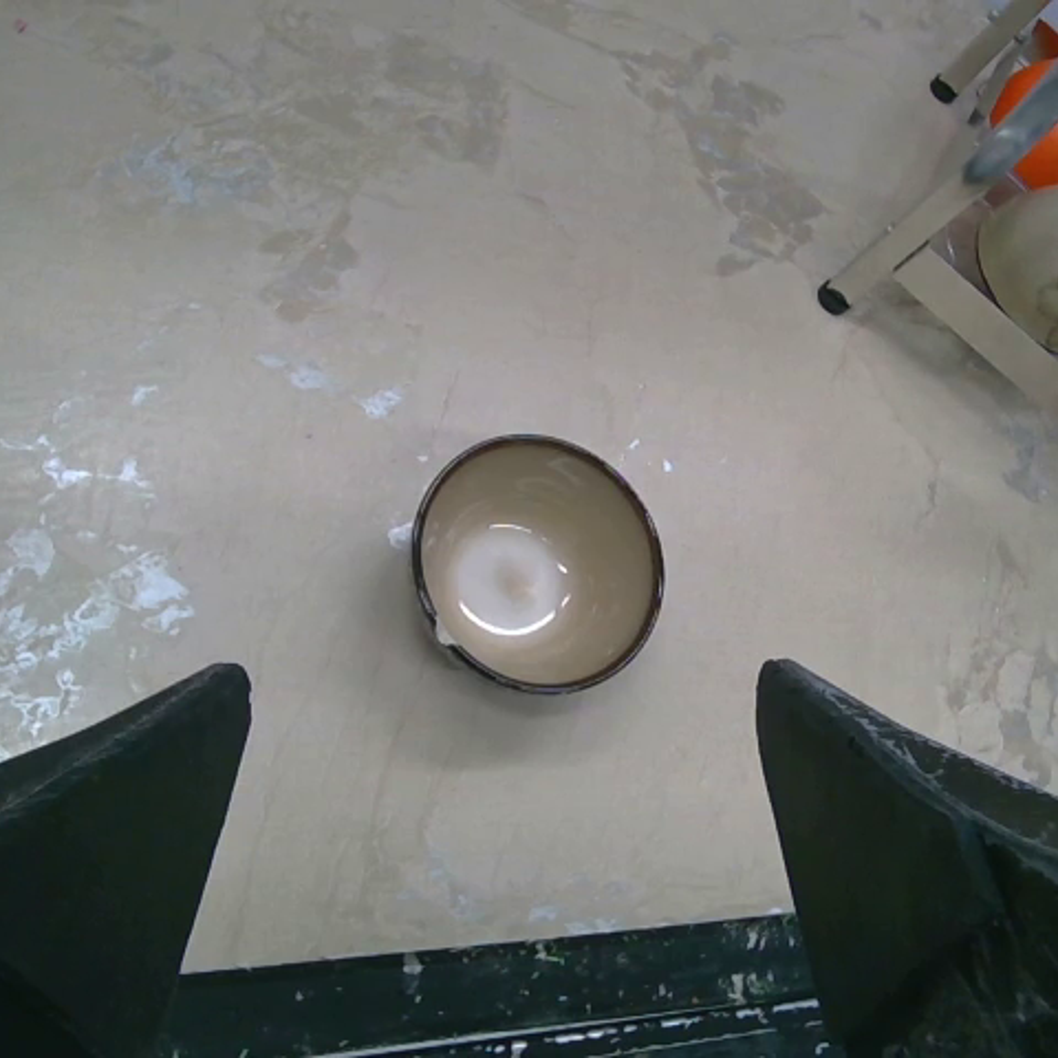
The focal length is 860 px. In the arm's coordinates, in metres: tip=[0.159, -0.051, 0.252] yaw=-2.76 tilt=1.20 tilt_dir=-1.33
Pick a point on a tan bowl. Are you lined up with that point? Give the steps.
Tan bowl: pixel (534, 545)
Spot straight below the gripper: (331, 780)
Offset right in the image ≈ 0.085 m
Offset up in the image ≈ 0.109 m
Image right, in the arm's axes = (cos(yaw), sin(yaw)) = (cos(-2.76), sin(-2.76)) = (-0.928, -0.372)
Image up, in the arm's axes = (-sin(yaw), cos(yaw)) = (0.372, -0.928)
Move = offset right · image right + offset up · image up = 0.085 · (-0.928, -0.372) + 0.109 · (0.372, -0.928) = (-0.038, -0.133) m
New position = tip + move = (0.159, -0.051) + (-0.038, -0.133) = (0.121, -0.184) m
Length of the move = √((-0.038)² + (-0.133)²) = 0.138 m
Lined up (within 0.02 m)? 0.138 ≥ 0.02, so no
